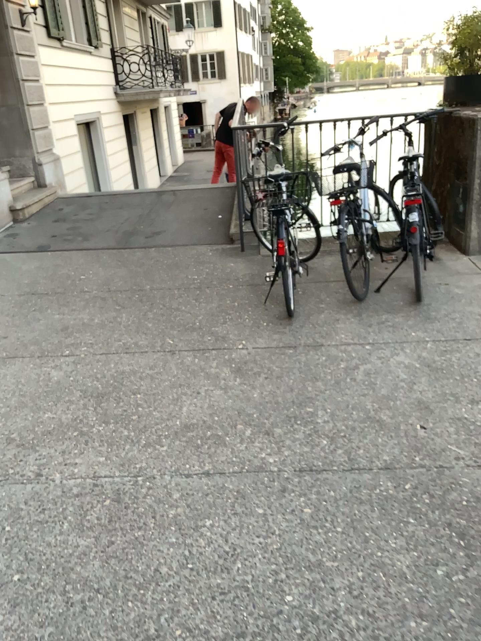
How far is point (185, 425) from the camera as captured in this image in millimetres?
2480

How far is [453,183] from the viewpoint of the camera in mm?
4691

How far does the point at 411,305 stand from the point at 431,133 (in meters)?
1.95

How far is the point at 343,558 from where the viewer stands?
174 centimetres

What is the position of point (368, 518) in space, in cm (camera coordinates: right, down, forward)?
(45, 70, 189)

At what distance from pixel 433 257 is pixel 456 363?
1.84 metres

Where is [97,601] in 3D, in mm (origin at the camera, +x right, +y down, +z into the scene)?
(-438, 861, 1642)

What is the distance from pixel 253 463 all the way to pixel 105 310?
205 cm

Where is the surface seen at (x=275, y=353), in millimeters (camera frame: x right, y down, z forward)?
(195, 197, 3086)

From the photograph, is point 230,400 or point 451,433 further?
point 230,400

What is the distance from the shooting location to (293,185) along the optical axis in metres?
3.53

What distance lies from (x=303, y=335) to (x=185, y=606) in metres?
1.92

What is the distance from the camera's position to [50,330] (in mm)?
3594

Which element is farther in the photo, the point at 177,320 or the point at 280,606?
the point at 177,320

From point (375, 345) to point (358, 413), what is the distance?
72 centimetres

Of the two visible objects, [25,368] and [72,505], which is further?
[25,368]

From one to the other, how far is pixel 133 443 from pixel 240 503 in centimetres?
62

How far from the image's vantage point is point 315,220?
147 inches

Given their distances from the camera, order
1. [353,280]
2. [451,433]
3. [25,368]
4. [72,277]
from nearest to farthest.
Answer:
[451,433], [25,368], [353,280], [72,277]

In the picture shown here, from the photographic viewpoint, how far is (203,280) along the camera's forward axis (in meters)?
4.37

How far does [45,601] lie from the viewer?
1.66 meters

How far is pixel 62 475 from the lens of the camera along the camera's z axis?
220cm

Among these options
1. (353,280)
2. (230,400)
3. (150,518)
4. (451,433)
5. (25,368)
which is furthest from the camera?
(353,280)
